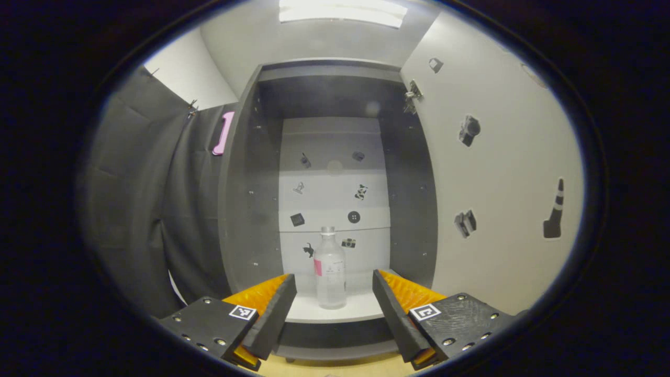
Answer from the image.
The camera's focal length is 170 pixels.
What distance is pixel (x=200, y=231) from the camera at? It's roughly 16.7 cm from the lens.
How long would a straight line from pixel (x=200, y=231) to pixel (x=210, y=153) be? Estimated: 12.8 cm.
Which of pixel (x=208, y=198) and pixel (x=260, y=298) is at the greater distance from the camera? Pixel (x=208, y=198) is further.
